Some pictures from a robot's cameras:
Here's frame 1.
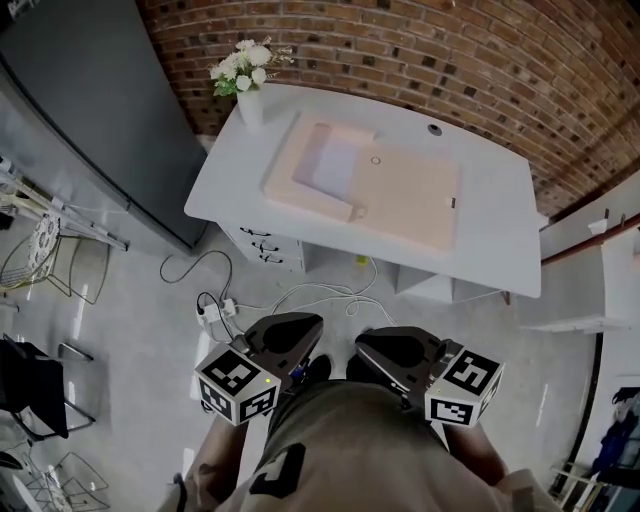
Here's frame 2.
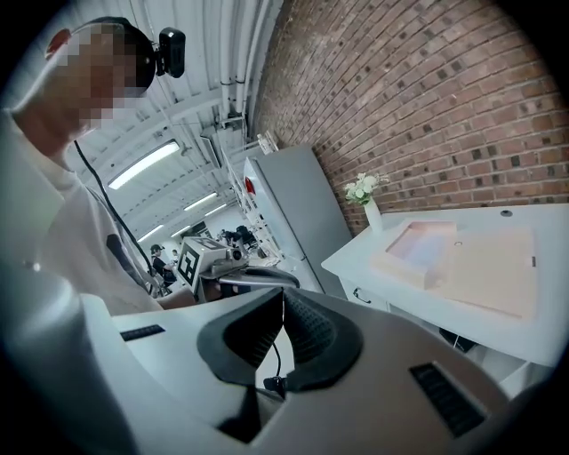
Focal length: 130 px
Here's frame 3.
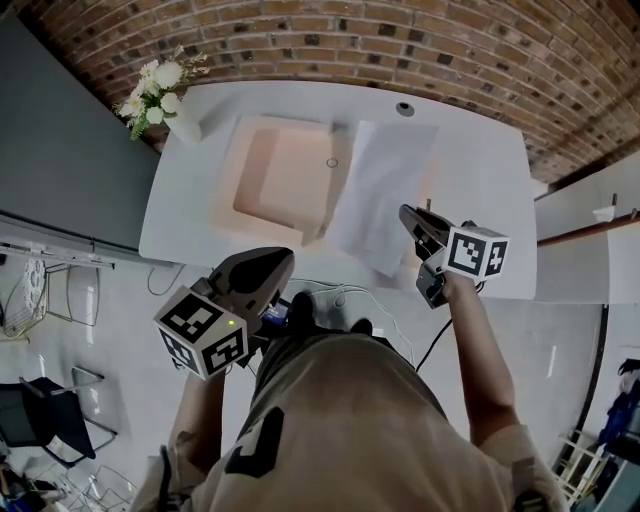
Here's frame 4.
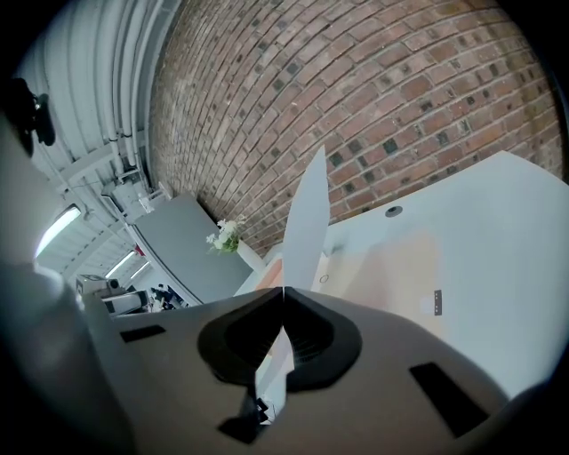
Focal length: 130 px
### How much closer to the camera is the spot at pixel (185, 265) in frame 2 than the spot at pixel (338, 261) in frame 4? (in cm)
19.9 centimetres

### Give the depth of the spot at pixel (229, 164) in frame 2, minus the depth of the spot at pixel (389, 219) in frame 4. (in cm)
108.8 centimetres

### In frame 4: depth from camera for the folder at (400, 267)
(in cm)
About 21.3 centimetres

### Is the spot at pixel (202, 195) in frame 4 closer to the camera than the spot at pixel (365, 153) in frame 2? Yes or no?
No

